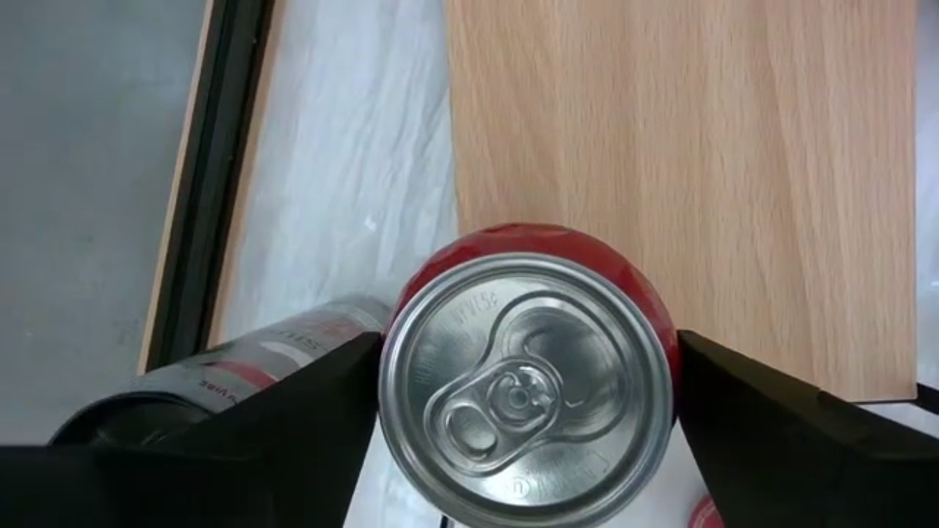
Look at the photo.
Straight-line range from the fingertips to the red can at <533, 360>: 2.2 cm.
